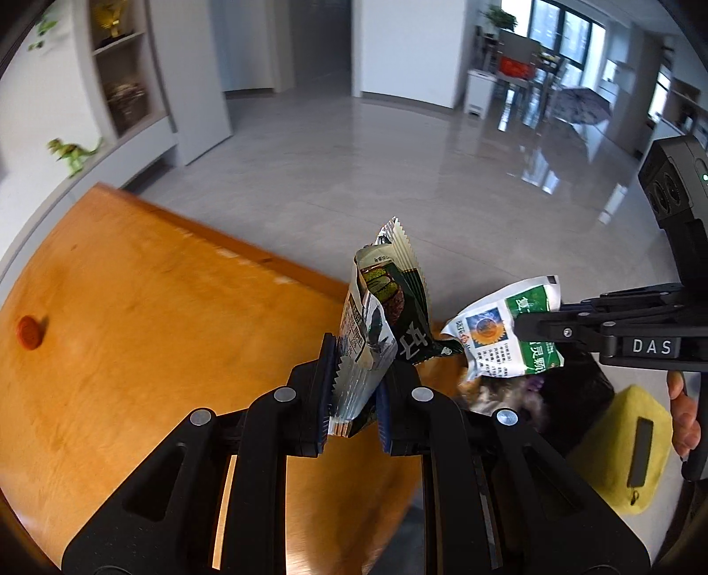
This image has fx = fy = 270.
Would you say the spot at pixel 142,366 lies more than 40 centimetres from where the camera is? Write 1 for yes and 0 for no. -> 0
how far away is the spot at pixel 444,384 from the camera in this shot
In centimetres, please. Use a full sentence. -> The camera is separated from the spot at pixel 444,384 by 16.3 centimetres.
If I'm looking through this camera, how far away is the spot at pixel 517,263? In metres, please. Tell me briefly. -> The spot at pixel 517,263 sits 0.773 metres from the camera.
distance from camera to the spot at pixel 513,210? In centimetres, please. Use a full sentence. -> From the viewpoint of this photo, the spot at pixel 513,210 is 93.8 centimetres away.
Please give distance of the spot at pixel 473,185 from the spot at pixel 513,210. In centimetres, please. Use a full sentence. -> Taking depth into account, the spot at pixel 473,185 and the spot at pixel 513,210 are 20.9 centimetres apart.
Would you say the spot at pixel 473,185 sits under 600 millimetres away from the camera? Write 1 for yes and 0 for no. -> 0
